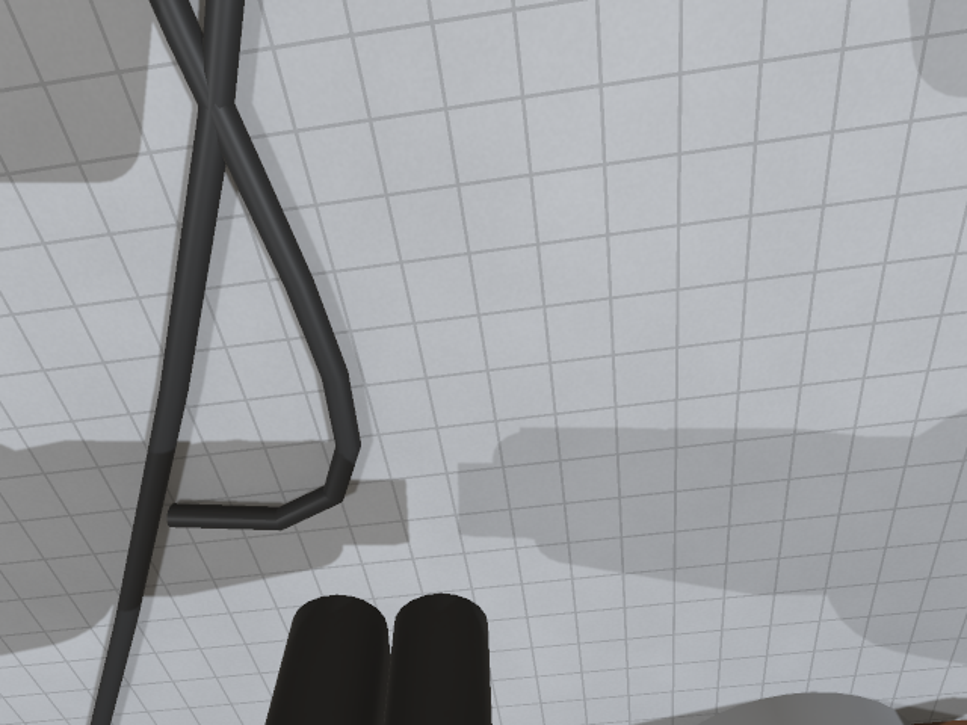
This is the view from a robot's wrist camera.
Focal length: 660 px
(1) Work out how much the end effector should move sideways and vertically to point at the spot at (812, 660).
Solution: Jog 0.094 m to the right and 0.065 m down.
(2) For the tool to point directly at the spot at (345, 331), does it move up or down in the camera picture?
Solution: The answer is up.
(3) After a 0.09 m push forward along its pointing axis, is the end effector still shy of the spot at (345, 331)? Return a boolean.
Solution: false
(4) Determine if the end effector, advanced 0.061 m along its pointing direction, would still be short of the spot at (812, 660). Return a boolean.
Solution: false
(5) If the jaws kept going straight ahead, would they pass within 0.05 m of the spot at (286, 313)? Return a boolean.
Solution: true
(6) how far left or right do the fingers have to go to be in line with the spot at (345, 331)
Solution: It's 0.010 m to the left.
